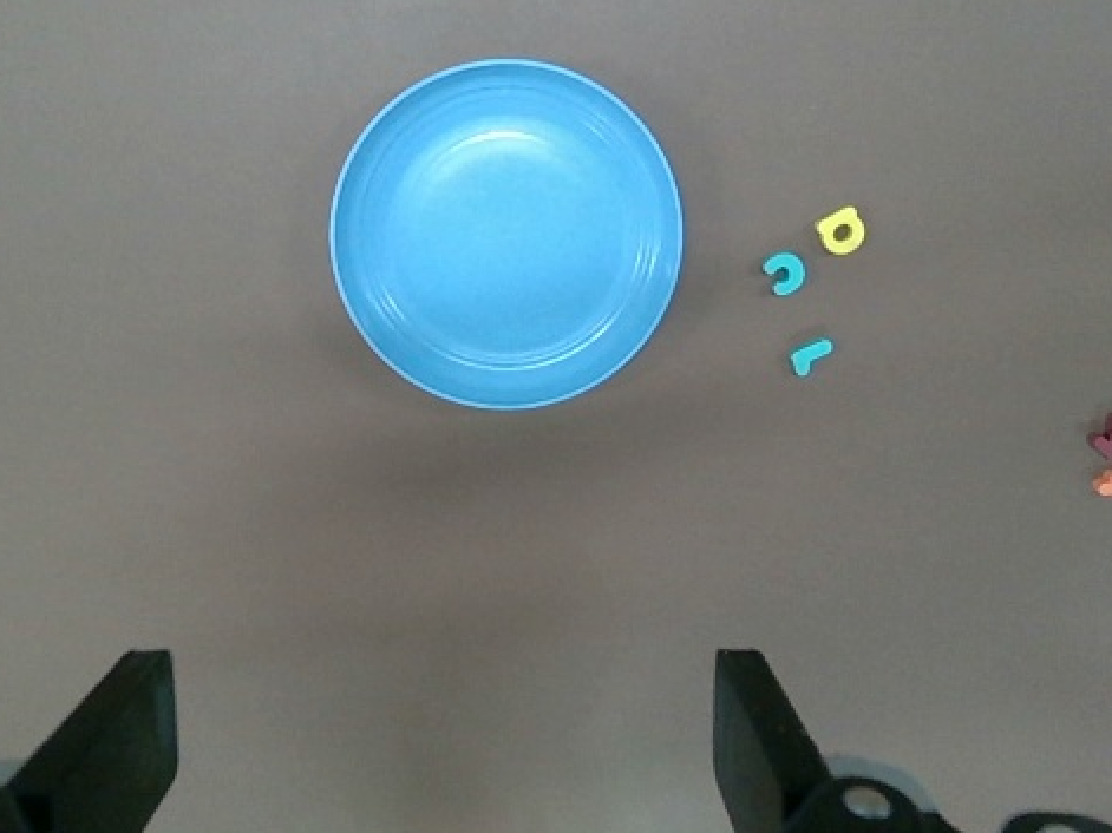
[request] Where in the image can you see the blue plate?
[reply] (508, 234)
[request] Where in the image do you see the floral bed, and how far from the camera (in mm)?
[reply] I don't see the floral bed anywhere in the frame.
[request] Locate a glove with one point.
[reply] I don't see the glove anywhere in the frame.
